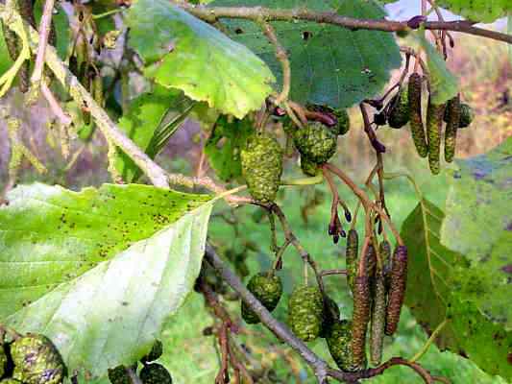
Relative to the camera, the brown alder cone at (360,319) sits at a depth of three hundred twelve millimetres.
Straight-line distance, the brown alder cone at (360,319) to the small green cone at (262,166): fifty-five millimetres.
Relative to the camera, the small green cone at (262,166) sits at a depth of two hundred ninety-eight millimetres.
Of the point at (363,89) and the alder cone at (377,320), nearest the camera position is the alder cone at (377,320).
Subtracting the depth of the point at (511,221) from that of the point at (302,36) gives one hundred thirteen millimetres.
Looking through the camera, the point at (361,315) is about three hundred eleven millimetres away.
